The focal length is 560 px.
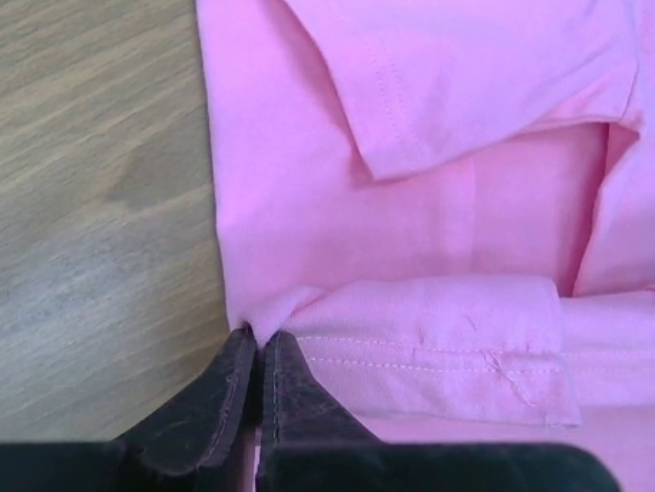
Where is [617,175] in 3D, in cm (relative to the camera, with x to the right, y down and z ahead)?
(12.0, -2.9, 24.4)

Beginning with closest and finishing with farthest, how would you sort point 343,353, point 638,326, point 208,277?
1. point 343,353
2. point 638,326
3. point 208,277

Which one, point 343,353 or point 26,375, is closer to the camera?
point 343,353

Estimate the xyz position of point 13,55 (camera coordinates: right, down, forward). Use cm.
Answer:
(-11.3, -6.8, 19.6)

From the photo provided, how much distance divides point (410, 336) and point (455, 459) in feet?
0.431

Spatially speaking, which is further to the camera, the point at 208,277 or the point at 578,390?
the point at 208,277

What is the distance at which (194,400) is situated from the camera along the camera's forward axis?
0.092 meters

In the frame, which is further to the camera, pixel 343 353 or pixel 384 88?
pixel 384 88

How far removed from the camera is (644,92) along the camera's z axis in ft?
0.746

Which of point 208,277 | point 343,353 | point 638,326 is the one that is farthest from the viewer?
point 208,277

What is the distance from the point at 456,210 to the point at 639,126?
7.6 centimetres

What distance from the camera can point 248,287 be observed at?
0.214 meters

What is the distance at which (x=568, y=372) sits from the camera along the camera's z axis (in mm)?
188

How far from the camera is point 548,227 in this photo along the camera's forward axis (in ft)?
0.796

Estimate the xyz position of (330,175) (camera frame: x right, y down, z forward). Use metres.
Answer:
(0.001, -0.027, 0.217)

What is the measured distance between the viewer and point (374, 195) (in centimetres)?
22.1

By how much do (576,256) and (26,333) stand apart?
226mm

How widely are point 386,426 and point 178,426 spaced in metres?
0.111

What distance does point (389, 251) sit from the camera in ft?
0.744

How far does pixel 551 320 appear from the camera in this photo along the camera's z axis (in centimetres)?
17.3

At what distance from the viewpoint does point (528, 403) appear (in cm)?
17.0

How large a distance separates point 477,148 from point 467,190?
1.8cm
